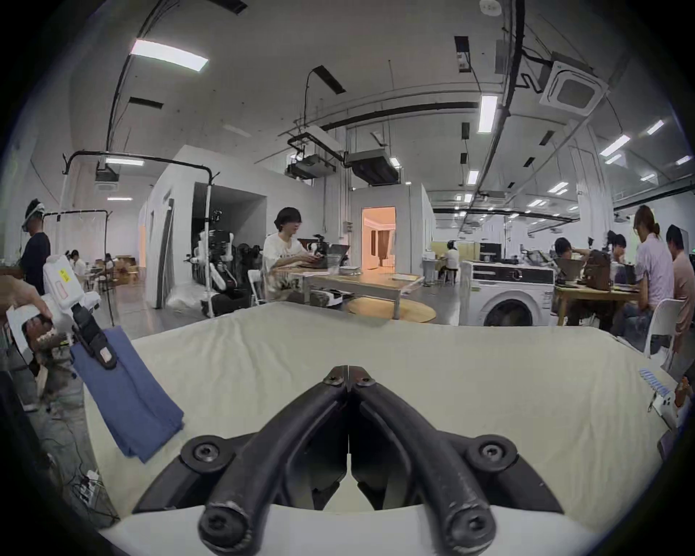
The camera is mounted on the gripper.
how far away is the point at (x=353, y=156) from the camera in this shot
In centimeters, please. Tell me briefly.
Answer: The point at (x=353, y=156) sits about 485 centimeters away.
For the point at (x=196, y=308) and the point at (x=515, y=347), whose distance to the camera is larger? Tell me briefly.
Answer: Farther: the point at (x=196, y=308)
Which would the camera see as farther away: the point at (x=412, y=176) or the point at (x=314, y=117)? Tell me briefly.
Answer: That would be the point at (x=412, y=176).
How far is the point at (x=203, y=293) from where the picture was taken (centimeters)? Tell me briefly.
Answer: Around 268 centimeters.
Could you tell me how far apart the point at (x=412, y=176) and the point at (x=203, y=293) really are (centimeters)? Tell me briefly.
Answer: I get 823 centimeters.
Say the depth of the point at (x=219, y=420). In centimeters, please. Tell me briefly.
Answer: Depth: 28 centimeters.
